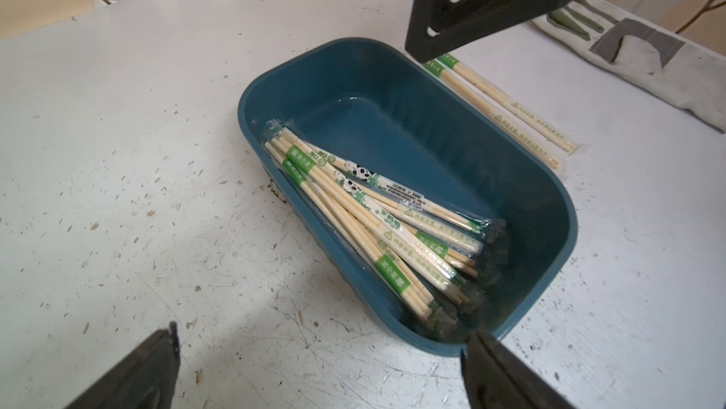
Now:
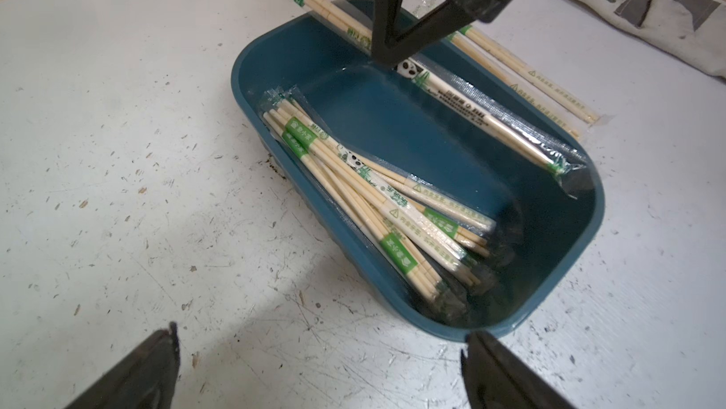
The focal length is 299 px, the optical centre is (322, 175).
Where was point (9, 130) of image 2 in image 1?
[26, 156]
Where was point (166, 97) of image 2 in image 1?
[174, 125]
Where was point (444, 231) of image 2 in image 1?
[435, 252]
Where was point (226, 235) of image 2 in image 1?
[230, 256]
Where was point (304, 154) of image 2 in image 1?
[303, 181]
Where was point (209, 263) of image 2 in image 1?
[213, 283]
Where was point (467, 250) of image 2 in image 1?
[457, 270]
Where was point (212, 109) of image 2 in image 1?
[217, 136]
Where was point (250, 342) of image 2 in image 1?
[251, 360]
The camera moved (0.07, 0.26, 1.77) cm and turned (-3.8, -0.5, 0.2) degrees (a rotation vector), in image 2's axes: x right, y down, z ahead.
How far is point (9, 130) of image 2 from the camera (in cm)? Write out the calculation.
In image 1: (26, 156)
Lens distortion: small
Corrected for the turn = (26, 156) rotated by (3.8, 0.5, -0.2) degrees = (29, 137)
Parallax in x = 29 − 9 = 20 px
Pixels from centre = 29 − 322 = -293 px
Depth = (focal length × move right − pixels from centre × move ahead) ÷ parallax = (299 × 0.07 − (-293) × 1.77) ÷ 20 = (20.93 − (-518.61)) ÷ 20 = 539.54 ÷ 20 = 27.0 cm
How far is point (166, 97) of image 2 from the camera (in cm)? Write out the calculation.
In image 1: (174, 125)
Lens distortion: small
Corrected for the turn = (174, 125) rotated by (3.8, 0.5, -0.2) degrees = (175, 105)
Parallax in x = 175 − 166 = 9 px, too small to triangulate
Depth ≈ 29.3 cm
